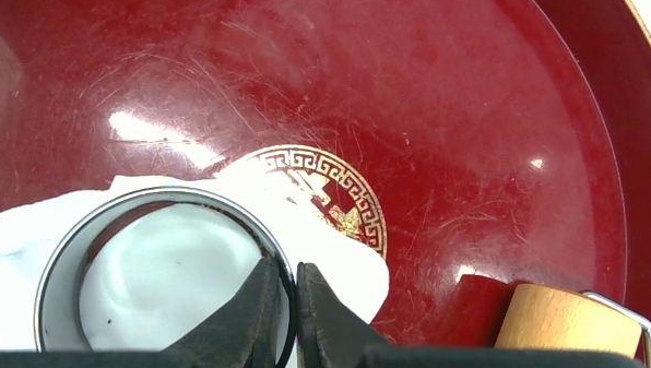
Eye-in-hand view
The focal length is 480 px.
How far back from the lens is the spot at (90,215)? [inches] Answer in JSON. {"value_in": 5.8}
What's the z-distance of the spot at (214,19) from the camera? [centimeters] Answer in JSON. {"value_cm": 17.1}
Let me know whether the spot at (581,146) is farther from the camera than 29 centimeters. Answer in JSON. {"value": false}
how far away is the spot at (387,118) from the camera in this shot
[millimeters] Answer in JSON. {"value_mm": 183}
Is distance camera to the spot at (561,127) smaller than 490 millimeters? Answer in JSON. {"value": true}
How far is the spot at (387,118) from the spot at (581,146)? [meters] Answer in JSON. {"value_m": 0.085}
